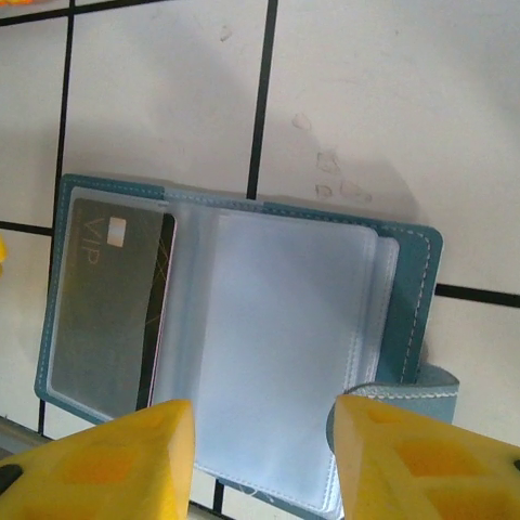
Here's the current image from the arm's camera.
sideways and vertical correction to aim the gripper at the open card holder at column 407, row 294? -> 43 millimetres right / 8 millimetres up.
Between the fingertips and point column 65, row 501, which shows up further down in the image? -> Point column 65, row 501.
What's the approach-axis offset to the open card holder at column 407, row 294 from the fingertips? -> ~41 millimetres.
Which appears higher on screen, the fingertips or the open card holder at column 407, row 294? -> The open card holder at column 407, row 294.
